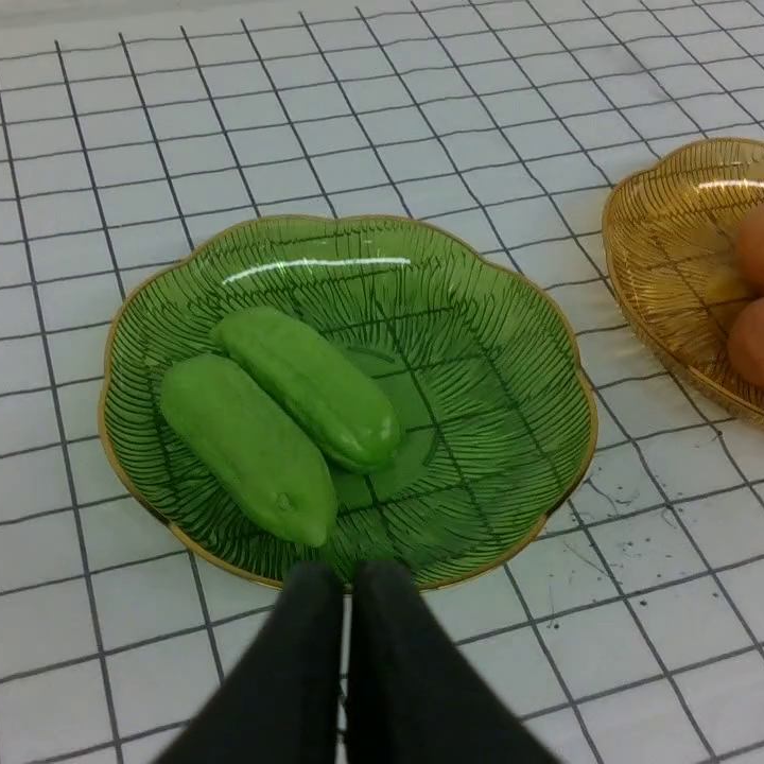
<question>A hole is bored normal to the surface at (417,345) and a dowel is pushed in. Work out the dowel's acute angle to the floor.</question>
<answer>86°</answer>
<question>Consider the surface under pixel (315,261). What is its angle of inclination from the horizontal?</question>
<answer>48°</answer>
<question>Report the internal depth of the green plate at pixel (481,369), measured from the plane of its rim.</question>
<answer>3.8 cm</answer>
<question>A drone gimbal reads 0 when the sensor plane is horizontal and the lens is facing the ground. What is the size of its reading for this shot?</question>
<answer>40°</answer>
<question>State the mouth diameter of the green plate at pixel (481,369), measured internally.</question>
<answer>23.0 cm</answer>
